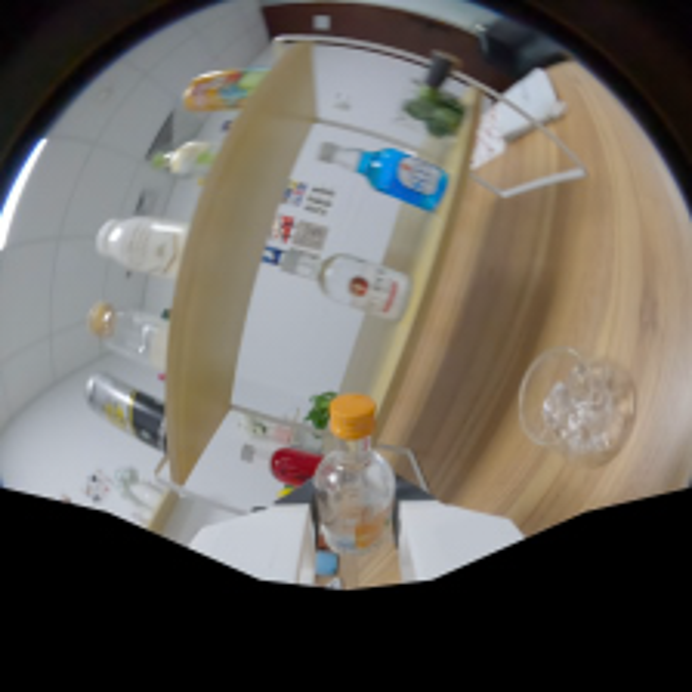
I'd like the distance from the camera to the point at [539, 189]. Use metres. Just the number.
0.243
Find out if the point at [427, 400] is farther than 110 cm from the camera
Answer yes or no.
No
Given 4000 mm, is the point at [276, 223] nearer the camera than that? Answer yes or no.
Yes
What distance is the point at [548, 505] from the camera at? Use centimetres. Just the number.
14.7
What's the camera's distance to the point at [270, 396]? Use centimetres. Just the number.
201.5
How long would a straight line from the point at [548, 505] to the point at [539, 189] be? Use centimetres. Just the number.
37.4
